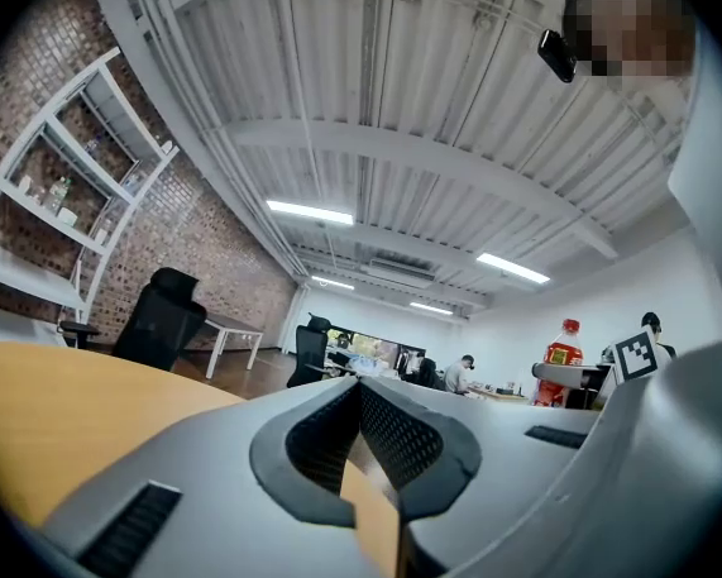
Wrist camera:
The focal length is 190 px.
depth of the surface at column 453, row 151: 1.4m
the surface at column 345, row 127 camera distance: 1.4m
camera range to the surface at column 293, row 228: 3.7m
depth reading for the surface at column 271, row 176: 2.4m
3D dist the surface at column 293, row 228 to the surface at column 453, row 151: 3.2m
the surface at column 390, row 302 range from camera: 5.0m
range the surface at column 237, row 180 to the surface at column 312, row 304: 3.8m
